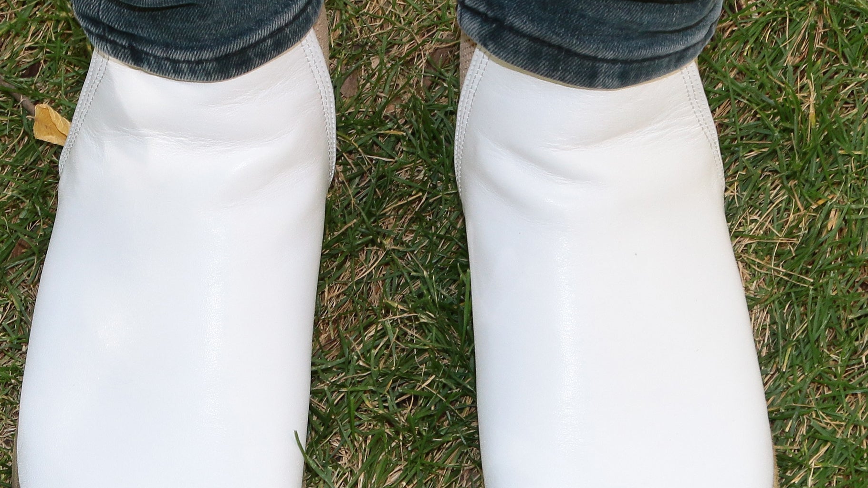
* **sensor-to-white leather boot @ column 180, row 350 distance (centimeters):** 57.7
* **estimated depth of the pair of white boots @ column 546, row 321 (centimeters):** 58.0
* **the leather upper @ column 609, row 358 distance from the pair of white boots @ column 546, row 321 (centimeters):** 2.6
